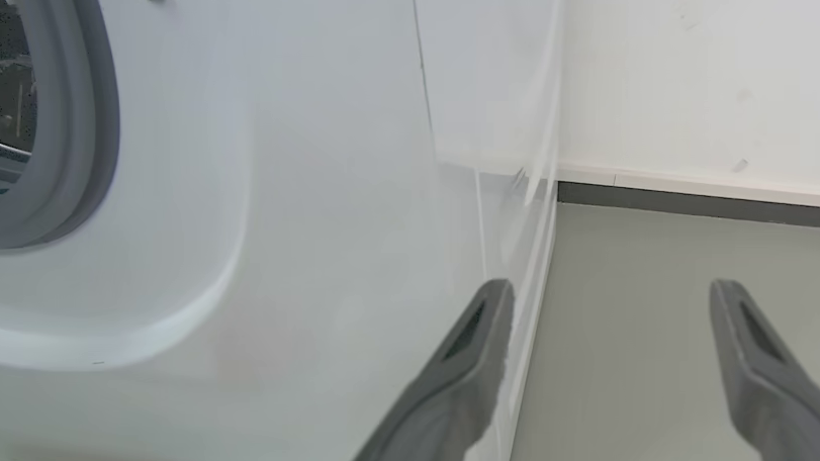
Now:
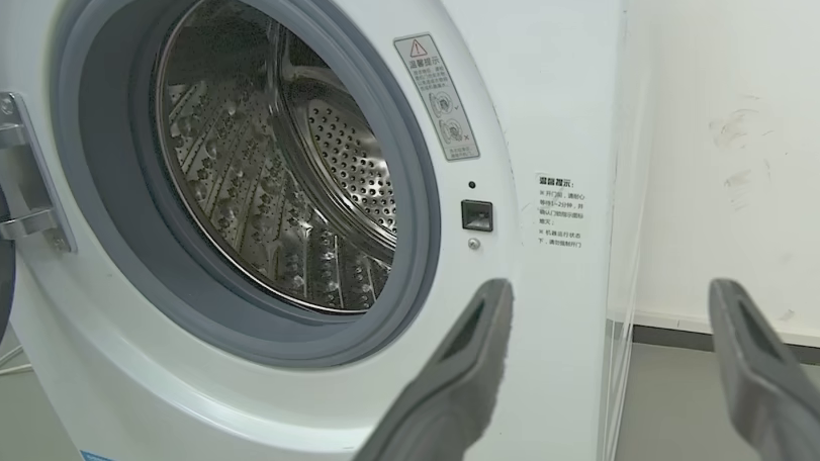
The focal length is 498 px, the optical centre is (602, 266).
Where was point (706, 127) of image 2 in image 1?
out of view
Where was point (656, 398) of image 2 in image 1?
[586, 265]
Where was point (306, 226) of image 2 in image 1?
hidden
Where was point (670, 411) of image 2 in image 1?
[602, 280]
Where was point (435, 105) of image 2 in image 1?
out of view
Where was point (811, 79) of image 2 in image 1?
out of view
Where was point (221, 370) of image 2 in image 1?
out of view
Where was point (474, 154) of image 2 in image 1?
out of view
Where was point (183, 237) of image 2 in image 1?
out of view
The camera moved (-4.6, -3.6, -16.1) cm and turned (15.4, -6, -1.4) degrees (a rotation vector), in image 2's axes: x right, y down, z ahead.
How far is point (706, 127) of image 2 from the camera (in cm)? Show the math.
Match in image 1: out of view, so can't triangulate
Depth ≈ 88.9 cm
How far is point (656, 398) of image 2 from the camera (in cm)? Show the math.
Match in image 1: (586, 265)
Lens distortion: small
Without the rotation = (586, 265) rotated by (-15.4, 6, 1.4) degrees = (637, 403)
Disparity in x = 637 - 656 = -19 px
Pixels from centre = 637 - 602 = 35 px
Depth = (focal length · move right - pixels from centre · move ahead) / disparity = (498 · (-4.6) - 35 · (-16.1)) / (-19) = (-2290.8 - (-563.5)) / (-19) = -1727.3 / (-19) = 90.9 cm
